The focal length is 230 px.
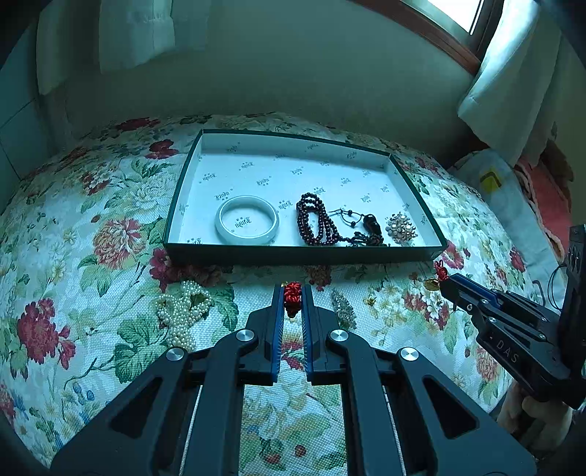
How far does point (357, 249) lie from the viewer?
0.21 metres

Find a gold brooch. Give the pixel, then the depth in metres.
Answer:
[400, 229], 0.277 metres

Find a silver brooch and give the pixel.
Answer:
(342, 309)

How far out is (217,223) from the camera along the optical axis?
0.23 m

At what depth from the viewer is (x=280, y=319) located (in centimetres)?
9.0

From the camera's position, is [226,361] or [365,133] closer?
[226,361]

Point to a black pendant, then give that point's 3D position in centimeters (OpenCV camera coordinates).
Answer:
(370, 222), at (9.8, -1.8, 27.3)

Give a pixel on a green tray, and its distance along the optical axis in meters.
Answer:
(293,255), 0.206 meters

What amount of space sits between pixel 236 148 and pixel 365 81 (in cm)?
42.1

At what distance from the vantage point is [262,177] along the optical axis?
0.30m

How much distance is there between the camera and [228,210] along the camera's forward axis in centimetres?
24.9

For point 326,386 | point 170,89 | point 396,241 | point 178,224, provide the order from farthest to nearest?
point 170,89
point 396,241
point 178,224
point 326,386

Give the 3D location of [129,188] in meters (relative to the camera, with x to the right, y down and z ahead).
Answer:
(-0.220, -0.065, 0.240)

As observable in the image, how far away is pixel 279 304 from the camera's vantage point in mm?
101

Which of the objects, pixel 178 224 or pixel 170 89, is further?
pixel 170 89

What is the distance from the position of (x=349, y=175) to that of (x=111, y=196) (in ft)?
1.17

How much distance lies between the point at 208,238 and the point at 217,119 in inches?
13.25

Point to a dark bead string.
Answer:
[315,223]

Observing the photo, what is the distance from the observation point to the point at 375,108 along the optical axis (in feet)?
1.77

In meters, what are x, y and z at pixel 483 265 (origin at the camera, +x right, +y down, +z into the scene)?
(0.349, 0.053, 0.301)

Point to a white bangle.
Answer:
(246, 224)

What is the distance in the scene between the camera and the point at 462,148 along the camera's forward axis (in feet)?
2.11

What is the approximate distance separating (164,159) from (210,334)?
0.26 meters
